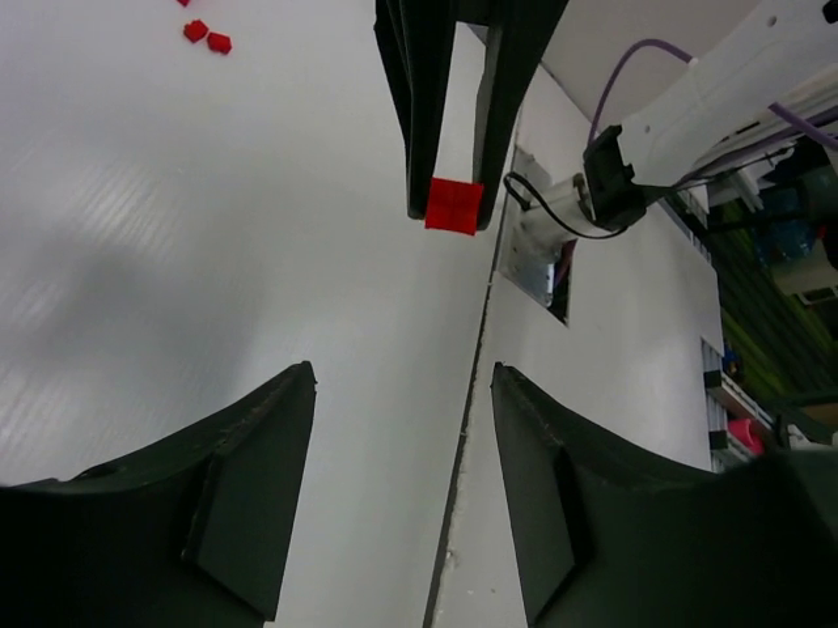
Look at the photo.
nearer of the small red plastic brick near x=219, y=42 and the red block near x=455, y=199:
The red block.
